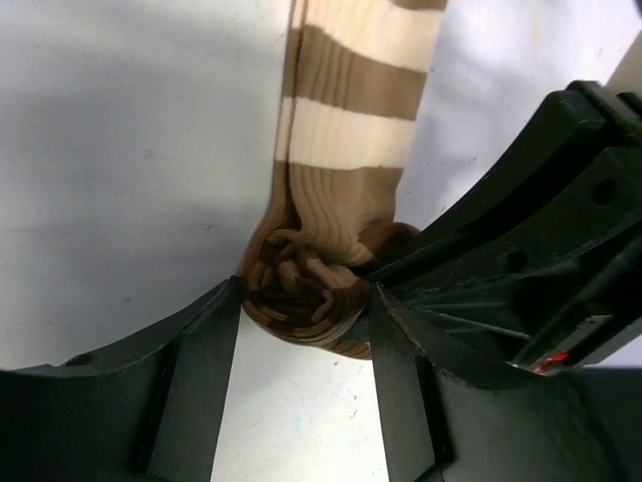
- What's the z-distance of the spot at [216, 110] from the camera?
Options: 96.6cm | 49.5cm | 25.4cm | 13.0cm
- 13.0cm
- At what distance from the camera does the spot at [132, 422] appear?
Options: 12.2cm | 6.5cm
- 6.5cm
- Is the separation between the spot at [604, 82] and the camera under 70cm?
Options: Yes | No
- Yes
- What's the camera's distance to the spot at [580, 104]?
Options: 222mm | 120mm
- 120mm
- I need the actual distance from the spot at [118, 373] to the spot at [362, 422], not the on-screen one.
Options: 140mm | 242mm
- 242mm
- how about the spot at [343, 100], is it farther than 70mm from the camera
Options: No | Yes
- Yes
